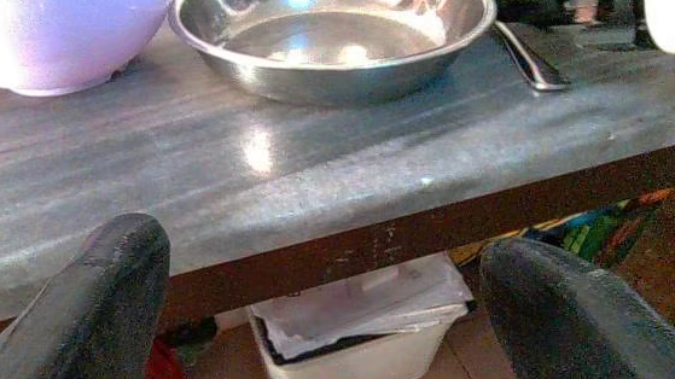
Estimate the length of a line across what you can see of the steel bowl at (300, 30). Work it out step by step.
Physical span ≈ 14.0 cm
Edge pixels: (174, 30), (486, 30)
Apparent span = 486 - 174 = 312 px
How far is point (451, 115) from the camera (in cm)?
21.6
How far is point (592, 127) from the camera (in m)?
0.207
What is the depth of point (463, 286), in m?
0.701
